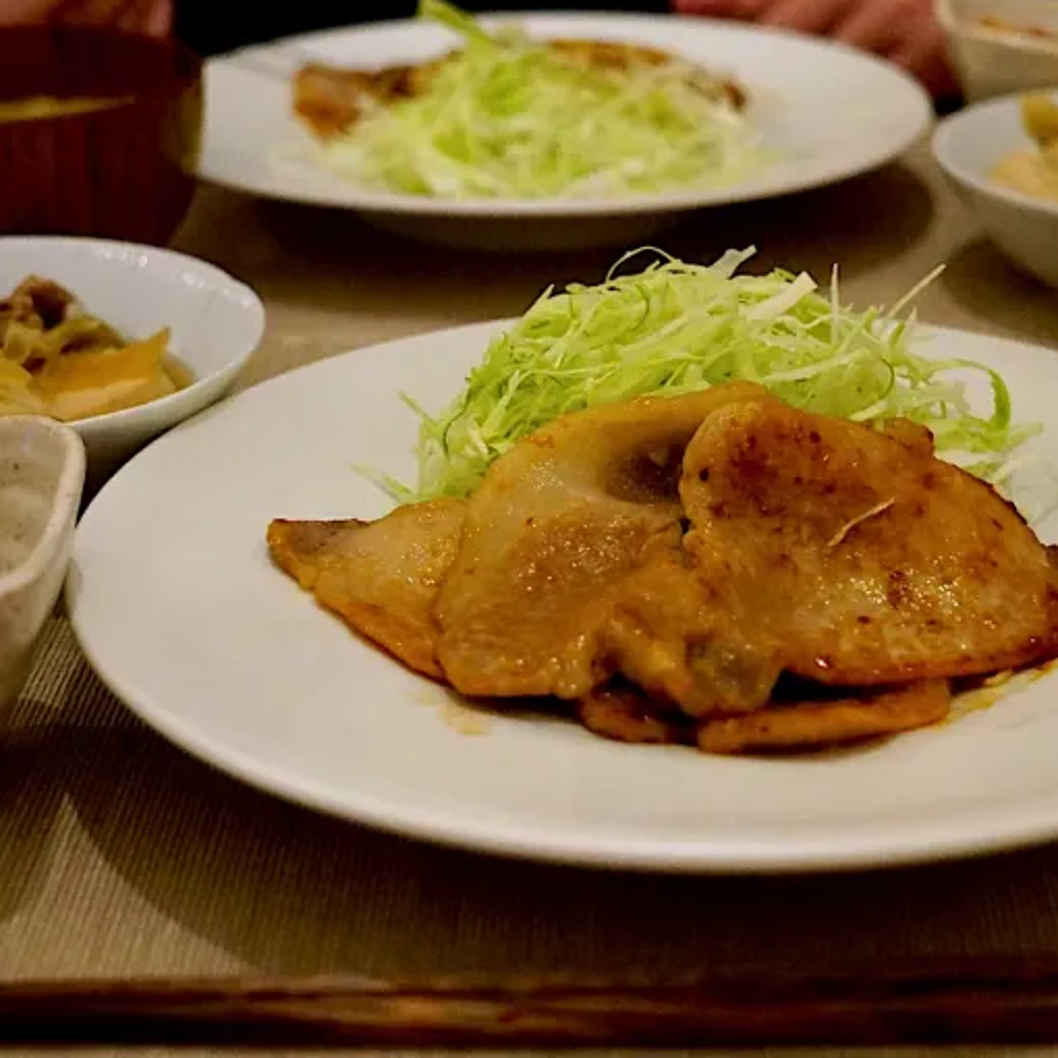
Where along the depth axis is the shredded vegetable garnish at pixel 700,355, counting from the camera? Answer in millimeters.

Maybe 613 millimeters.

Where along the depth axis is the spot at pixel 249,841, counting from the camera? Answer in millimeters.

Maybe 517 millimeters.

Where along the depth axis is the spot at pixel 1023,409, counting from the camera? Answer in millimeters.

Maybe 628 millimeters.

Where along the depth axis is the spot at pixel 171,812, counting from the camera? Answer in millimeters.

Maybe 525 millimeters.

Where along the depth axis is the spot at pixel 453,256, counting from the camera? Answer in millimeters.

Maybe 796 millimeters.

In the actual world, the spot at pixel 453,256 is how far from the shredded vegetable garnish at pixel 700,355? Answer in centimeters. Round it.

I get 20 centimeters.

